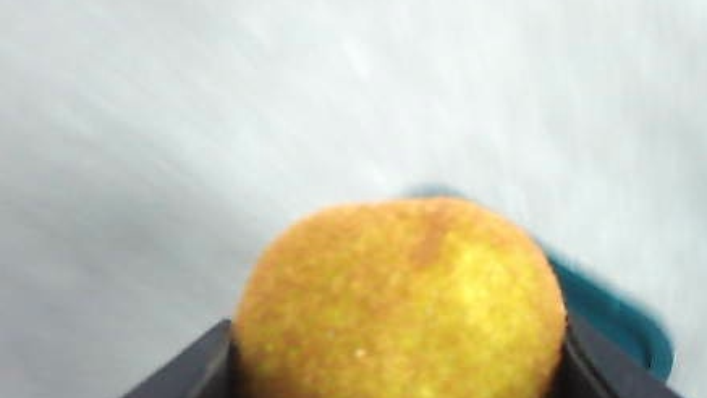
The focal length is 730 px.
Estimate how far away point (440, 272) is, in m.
0.103
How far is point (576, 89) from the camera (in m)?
0.486
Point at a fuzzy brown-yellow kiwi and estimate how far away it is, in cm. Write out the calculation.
Position in the image: (398, 326)
Edges: (233, 372), (555, 372)
Apparent size = 555 - 233 = 322 px
Real size: about 4.7 cm
Distance = focal length * real size / apparent size = 730 * 4.7 / 322 = 10.7 cm
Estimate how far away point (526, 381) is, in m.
0.101
